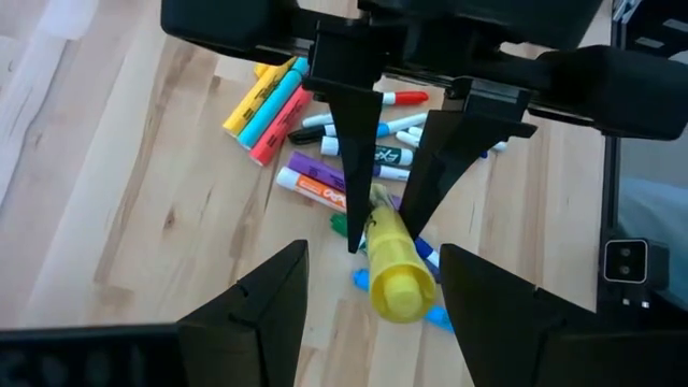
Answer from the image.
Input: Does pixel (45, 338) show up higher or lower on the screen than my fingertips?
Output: Lower
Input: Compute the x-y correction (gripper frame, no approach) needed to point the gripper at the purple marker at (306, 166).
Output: 2.0 inches to the left and 1.3 inches down
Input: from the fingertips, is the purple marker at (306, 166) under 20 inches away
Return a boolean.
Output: True
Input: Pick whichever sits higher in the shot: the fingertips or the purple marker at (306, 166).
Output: The purple marker at (306, 166)
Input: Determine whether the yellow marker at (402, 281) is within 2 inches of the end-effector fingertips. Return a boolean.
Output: True
